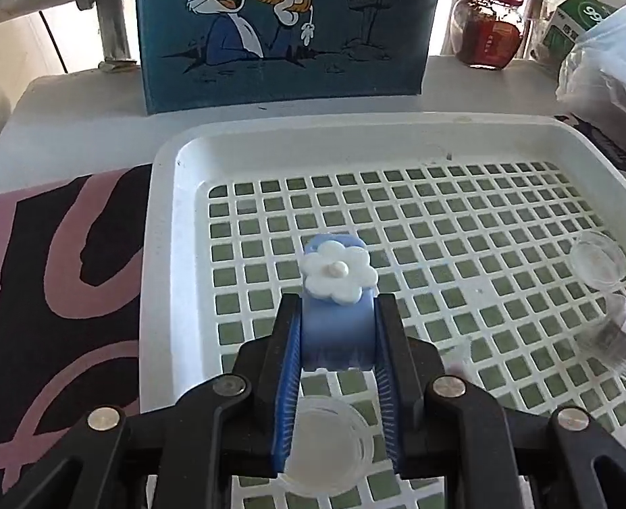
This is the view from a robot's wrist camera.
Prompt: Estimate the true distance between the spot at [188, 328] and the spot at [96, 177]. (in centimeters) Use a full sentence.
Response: Going straight from the spot at [188, 328] to the spot at [96, 177] covers 13.8cm.

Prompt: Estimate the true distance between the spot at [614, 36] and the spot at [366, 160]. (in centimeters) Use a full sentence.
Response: Going straight from the spot at [614, 36] to the spot at [366, 160] covers 33.6cm.

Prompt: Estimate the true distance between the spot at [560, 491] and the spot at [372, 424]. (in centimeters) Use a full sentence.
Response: Going straight from the spot at [560, 491] to the spot at [372, 424] covers 10.8cm.

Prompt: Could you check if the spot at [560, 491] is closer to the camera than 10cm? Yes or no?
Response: yes

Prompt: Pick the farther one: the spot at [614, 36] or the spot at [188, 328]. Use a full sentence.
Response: Between the spot at [614, 36] and the spot at [188, 328], the object deeper in the scene is the spot at [614, 36].

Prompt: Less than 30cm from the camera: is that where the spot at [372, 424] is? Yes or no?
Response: yes

